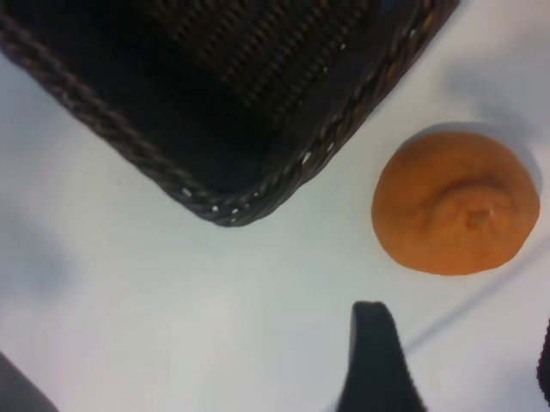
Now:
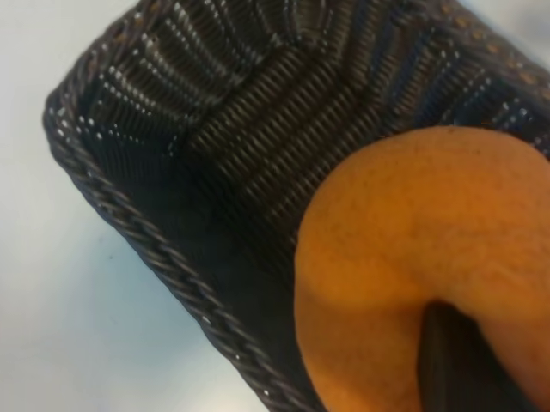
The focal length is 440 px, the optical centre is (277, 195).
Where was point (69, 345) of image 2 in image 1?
out of view
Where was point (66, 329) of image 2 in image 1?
out of view
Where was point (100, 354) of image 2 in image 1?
out of view
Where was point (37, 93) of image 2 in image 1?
out of view
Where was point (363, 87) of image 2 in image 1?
out of view
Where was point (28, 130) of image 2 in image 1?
out of view
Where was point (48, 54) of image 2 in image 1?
out of view
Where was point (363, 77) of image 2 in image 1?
out of view
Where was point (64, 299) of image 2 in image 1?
out of view
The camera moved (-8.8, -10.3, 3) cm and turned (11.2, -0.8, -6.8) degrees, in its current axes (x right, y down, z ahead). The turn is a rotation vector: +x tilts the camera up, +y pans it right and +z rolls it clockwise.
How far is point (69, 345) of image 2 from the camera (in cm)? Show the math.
In image 1: out of view, so can't triangulate
Depth ≈ 28.5 cm
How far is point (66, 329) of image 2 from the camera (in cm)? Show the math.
In image 1: out of view, so can't triangulate
Depth ≈ 28.7 cm
